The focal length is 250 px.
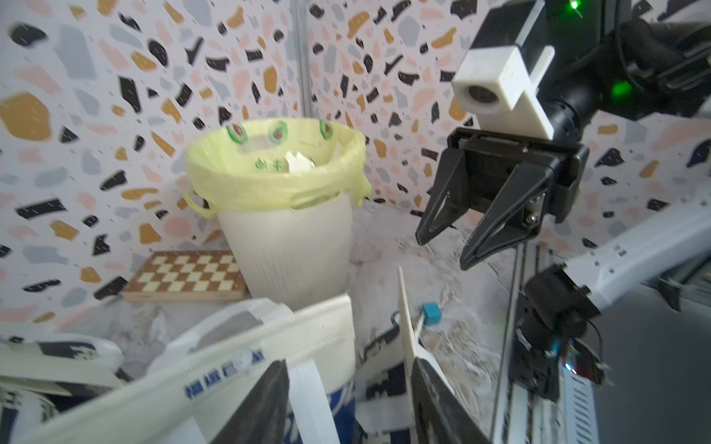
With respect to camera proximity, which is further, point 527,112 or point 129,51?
point 129,51

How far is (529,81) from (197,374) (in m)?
0.273

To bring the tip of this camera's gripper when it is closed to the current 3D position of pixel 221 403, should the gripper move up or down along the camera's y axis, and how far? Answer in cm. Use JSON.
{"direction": "down", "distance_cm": 5.9}

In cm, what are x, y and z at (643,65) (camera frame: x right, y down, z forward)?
(24.3, -13.0, 20.8)

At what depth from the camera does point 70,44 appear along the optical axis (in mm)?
398

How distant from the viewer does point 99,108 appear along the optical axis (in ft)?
1.466

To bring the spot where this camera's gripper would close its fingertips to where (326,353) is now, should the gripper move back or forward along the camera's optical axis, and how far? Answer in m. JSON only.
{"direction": "forward", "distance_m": 0.111}

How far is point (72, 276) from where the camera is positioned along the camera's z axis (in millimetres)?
472

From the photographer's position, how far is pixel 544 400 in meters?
0.390

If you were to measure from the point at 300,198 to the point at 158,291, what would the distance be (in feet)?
1.320

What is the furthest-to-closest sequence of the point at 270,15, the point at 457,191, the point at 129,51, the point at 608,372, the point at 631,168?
the point at 270,15, the point at 631,168, the point at 129,51, the point at 608,372, the point at 457,191

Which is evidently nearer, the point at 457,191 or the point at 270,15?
the point at 457,191

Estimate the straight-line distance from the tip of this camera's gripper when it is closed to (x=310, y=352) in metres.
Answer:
0.117

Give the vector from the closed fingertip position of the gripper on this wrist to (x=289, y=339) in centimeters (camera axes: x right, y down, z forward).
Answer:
(-4.7, 2.7, 9.4)

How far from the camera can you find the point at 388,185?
0.827 m

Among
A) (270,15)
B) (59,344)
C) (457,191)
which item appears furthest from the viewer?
(270,15)

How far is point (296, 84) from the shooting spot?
31.71 inches

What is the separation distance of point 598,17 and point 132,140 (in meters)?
0.705

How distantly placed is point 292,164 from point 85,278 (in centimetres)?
45.7

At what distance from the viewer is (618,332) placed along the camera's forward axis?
48.6cm

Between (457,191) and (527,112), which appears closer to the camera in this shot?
(527,112)

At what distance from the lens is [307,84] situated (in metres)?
0.810

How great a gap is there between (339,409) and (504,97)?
0.268 m

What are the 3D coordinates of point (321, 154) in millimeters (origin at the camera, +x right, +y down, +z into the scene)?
(-62, -147, 511)

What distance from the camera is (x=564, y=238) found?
0.622 metres

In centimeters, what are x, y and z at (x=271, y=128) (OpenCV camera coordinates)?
(-15.9, -19.3, 50.0)

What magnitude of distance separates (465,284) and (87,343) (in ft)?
2.088
